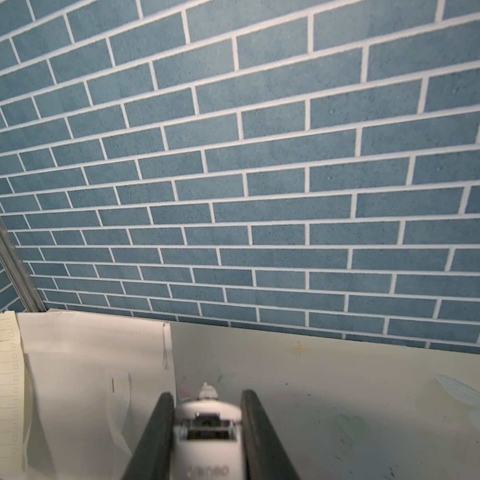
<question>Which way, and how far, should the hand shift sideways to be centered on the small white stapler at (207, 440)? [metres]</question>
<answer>Right by 0.001 m</answer>
